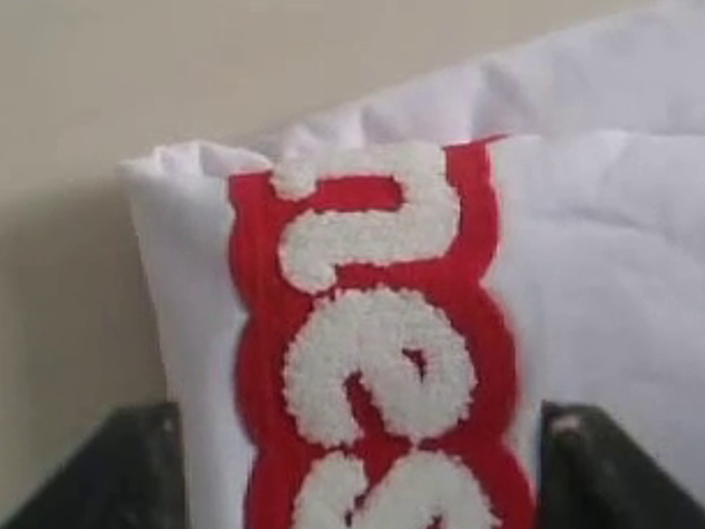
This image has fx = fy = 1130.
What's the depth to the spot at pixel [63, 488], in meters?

roughly 0.097 meters

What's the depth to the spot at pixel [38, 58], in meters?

roughly 0.318 meters

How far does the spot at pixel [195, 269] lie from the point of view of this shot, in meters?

roughly 0.286 meters

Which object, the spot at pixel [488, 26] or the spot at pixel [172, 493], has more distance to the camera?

the spot at pixel [488, 26]

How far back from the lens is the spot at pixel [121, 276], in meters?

roughly 0.301 meters

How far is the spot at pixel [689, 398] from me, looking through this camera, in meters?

roughly 0.298 meters

